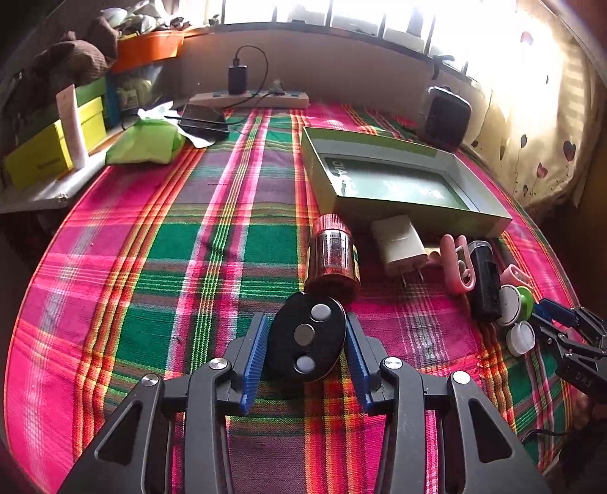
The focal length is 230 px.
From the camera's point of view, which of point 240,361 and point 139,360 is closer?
point 240,361

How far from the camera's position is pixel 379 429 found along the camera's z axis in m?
0.095

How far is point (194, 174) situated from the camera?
0.712ft

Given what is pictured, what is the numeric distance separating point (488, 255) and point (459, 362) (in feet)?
0.303

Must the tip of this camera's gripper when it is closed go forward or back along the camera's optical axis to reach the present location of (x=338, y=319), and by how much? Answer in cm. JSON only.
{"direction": "back", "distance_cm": 2.1}

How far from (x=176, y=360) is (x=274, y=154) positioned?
23.4 centimetres

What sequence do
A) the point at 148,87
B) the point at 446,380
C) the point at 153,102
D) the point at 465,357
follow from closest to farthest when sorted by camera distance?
the point at 446,380 → the point at 465,357 → the point at 148,87 → the point at 153,102

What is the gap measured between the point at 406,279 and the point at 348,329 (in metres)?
0.080

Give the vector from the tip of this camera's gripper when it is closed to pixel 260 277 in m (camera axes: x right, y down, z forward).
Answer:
(-0.027, -0.023, 0.018)

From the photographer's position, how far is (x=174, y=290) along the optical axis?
0.133m

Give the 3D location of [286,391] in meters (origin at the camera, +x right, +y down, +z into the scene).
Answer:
(-0.008, 0.068, 0.106)

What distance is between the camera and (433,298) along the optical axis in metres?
0.153

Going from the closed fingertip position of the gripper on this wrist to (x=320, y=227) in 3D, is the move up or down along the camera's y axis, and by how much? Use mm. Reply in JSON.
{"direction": "up", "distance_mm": 54}

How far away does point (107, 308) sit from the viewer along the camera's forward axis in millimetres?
115

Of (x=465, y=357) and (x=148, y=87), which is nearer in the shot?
(x=465, y=357)

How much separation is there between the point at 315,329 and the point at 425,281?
104 mm

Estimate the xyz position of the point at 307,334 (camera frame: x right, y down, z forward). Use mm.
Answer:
(2, 37, 109)

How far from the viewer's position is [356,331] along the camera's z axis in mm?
99

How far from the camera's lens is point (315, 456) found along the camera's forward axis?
0.276ft

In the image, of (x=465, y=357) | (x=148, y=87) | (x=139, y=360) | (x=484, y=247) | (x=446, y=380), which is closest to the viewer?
(x=446, y=380)

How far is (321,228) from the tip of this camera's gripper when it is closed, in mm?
56

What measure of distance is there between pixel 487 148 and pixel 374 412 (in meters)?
0.810

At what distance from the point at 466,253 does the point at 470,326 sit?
0.189 ft

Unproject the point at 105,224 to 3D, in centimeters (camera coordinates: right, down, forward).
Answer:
(-18.5, -3.2, 15.9)

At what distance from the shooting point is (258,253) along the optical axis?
0.527ft

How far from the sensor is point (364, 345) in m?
0.089

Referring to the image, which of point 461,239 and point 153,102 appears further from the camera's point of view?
point 153,102
